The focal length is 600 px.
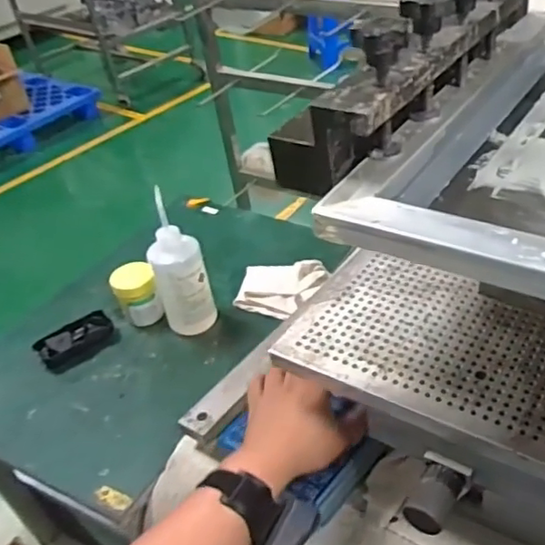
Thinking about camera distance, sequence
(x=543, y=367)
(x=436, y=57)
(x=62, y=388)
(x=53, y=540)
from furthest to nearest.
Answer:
(x=53, y=540) → (x=62, y=388) → (x=543, y=367) → (x=436, y=57)

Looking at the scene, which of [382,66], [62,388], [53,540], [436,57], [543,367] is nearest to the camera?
[382,66]

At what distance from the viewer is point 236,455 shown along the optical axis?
555mm

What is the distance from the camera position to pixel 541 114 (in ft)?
1.559

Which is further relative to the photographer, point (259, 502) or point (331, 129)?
point (259, 502)

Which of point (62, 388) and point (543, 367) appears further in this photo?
point (62, 388)

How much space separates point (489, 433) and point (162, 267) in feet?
1.810

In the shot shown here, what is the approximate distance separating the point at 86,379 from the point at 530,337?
624 millimetres

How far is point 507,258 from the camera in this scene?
1.025 ft

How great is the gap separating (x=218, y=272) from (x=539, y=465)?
724mm

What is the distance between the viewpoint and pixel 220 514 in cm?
50.3

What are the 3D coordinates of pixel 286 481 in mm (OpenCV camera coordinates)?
(13, 193, 554)

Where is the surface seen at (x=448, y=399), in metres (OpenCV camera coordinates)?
(0.144, 0.104, 0.477)

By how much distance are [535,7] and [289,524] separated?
107.5cm

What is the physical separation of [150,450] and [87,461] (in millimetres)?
81

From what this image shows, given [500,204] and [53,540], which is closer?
[500,204]

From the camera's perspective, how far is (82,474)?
2.514 ft

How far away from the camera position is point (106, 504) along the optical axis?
2.346ft

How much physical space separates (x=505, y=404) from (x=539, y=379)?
41mm

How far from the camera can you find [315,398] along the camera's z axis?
595mm

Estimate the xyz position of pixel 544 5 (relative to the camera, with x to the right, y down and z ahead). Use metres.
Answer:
(0.523, -0.512, 1.125)

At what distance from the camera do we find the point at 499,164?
425 mm

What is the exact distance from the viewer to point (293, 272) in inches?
38.06
